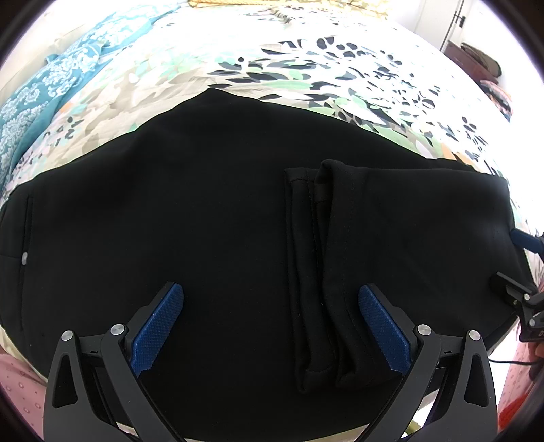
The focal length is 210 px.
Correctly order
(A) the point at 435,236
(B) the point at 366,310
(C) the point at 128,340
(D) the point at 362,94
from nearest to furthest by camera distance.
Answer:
(C) the point at 128,340, (B) the point at 366,310, (A) the point at 435,236, (D) the point at 362,94

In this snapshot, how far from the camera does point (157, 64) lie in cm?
26.2

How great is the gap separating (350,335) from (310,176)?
0.305 feet

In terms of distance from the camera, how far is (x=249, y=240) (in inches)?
4.56

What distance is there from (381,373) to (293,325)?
2.25 inches

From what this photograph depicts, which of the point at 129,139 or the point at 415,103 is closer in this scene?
the point at 129,139

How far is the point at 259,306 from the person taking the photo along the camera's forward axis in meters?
0.10

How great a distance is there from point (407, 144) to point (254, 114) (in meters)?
0.16

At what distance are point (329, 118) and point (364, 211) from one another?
3.20 inches

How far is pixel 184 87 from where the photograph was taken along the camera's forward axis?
221 millimetres

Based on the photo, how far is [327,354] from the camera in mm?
87

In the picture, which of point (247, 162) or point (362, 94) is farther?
point (362, 94)

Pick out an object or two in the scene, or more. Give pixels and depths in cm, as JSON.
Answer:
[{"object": "hems", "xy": [316, 272], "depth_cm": 10.6}]

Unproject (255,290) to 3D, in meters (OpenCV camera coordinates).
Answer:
(-0.007, 0.034, 0.106)

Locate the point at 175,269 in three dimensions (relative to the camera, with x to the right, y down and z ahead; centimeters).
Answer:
(-5.3, 2.5, 10.8)

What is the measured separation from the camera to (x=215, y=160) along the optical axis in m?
0.13

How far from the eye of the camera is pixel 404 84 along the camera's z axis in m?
0.25

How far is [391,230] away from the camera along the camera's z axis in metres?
0.12
